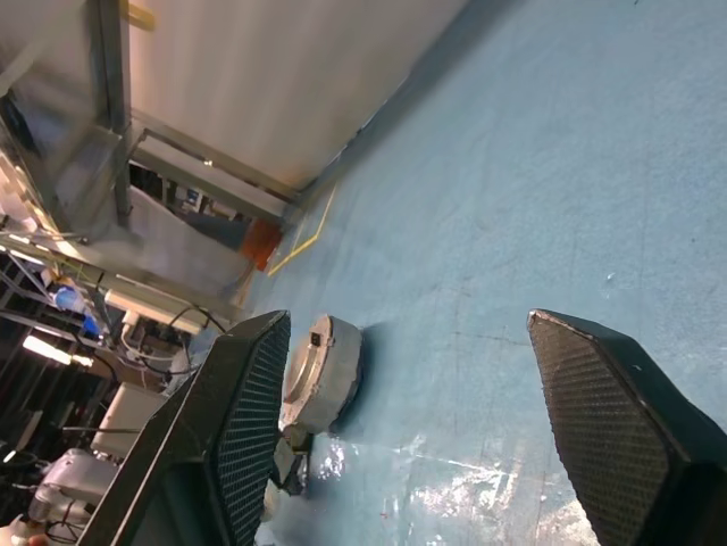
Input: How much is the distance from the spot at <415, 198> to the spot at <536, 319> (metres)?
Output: Around 0.327 metres, point to point.
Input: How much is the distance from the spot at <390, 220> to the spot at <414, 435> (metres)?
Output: Around 0.243 metres, point to point.
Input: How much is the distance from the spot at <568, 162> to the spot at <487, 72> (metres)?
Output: Around 0.184 metres, point to point.
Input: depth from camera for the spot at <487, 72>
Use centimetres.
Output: Maybe 39.0 centimetres.
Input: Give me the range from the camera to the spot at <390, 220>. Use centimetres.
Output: Maybe 45.7 centimetres.
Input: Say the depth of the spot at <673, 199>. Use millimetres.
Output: Estimated at 179 millimetres.
